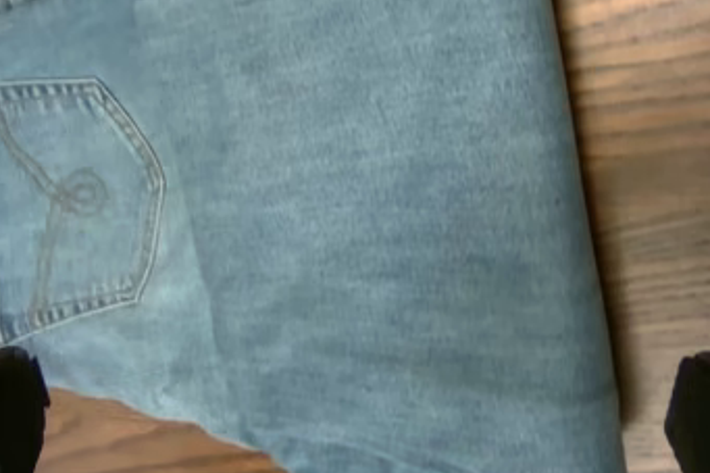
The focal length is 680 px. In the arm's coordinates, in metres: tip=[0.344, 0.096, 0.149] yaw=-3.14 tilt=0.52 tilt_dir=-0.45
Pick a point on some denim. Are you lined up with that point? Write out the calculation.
Denim: pixel (234, 130)
Where the gripper would land: (558, 167)
Error right in the image ≈ -0.129 m
Error up in the image ≈ 0.000 m
Image right, in the arm's axes = (cos(yaw), sin(yaw)) = (cos(-3.14), sin(-3.14)) = (-1.000, -0.002)
Image up, in the arm's axes = (-sin(yaw), cos(yaw)) = (0.002, -1.000)
Move = error right · image right + error up · image up = -0.129 · (-1.000, -0.002) + 0.000 · (0.002, -1.000) = (0.129, 0.000) m
New position = tip + move = (0.344, 0.096) + (0.129, 0.000) = (0.473, 0.096) m
Distance to move = √(0.129² + 0.000²) = 0.129 m
Lined up (within 0.02 m)? 0.129 ≥ 0.02, so no
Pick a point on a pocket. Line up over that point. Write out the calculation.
Pocket: pixel (55, 163)
Where the gripper would land: (558, 167)
Error right in the image ≈ -0.255 m
Error up in the image ≈ -0.032 m
Image right, in the arm's axes = (cos(yaw), sin(yaw)) = (cos(-3.14), sin(-3.14)) = (-1.000, -0.002)
Image up, in the arm's axes = (-sin(yaw), cos(yaw)) = (0.002, -1.000)
Move = error right · image right + error up · image up = -0.255 · (-1.000, -0.002) + (-0.032) · (0.002, -1.000) = (0.255, 0.033) m
New position = tip + move = (0.344, 0.096) + (0.255, 0.033) = (0.599, 0.129) m
Distance to move = √(0.255² + 0.033²) = 0.257 m
Lined up to begin with (within 0.02 m)? 0.257 ≥ 0.02, so no
